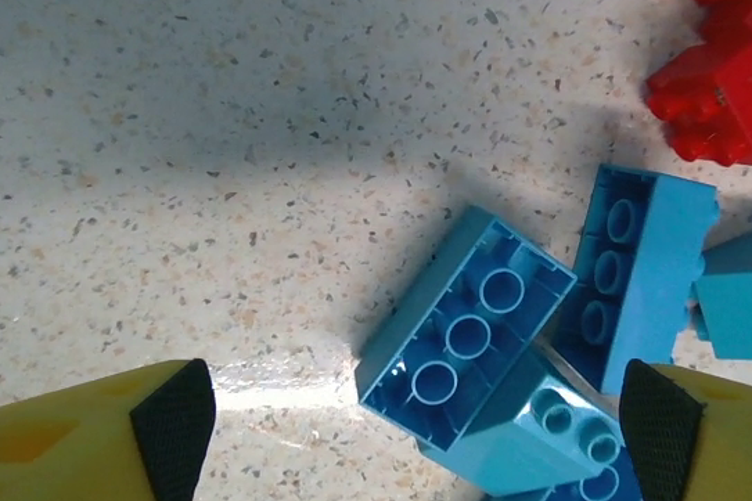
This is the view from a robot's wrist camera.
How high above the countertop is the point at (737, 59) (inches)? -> about 1.2 inches
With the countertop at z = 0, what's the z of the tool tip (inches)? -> about 2.9 inches
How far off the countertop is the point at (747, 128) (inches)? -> about 1.2 inches
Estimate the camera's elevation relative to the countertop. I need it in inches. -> about 6.3 inches
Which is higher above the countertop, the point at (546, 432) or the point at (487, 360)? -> the point at (546, 432)
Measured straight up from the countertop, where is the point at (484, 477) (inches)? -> about 0.7 inches
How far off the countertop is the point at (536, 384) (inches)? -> about 1.5 inches
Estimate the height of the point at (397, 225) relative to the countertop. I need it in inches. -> about 0.0 inches
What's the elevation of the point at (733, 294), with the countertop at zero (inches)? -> about 0.7 inches
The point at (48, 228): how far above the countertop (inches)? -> about 0.0 inches
